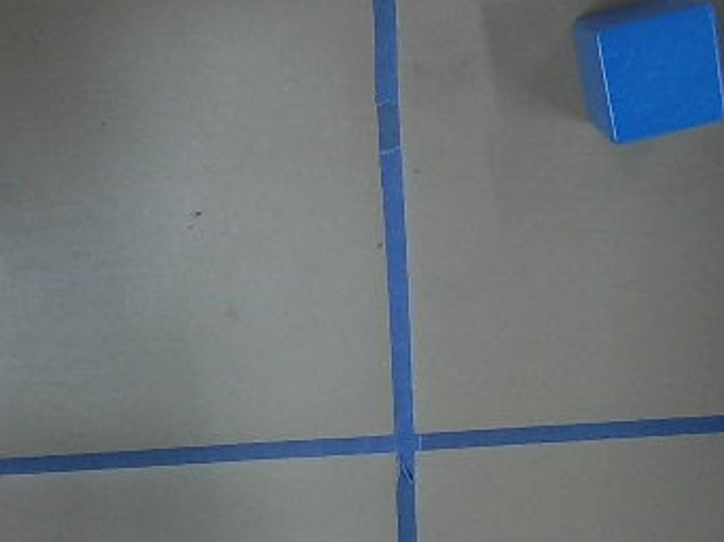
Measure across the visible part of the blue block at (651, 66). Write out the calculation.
Real size ≈ 5.3 cm
Endpoints: (641, 6), (662, 131)
Apparent size = √((662 - 641)² + (131 - 6)²) = 127 px
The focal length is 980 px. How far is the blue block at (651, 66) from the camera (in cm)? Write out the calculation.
Distance from the camera = focal length × real size / apparent size = 980 × 5.3 / 127 = 40.9 cm
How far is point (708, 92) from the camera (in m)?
0.409
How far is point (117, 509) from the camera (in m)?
0.520
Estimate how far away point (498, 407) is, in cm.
50.9
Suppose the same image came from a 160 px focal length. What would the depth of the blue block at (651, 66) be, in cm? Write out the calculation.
Distance from the camera = focal length × real size / apparent size = 160 × 5.3 / 127 = 6.7 cm
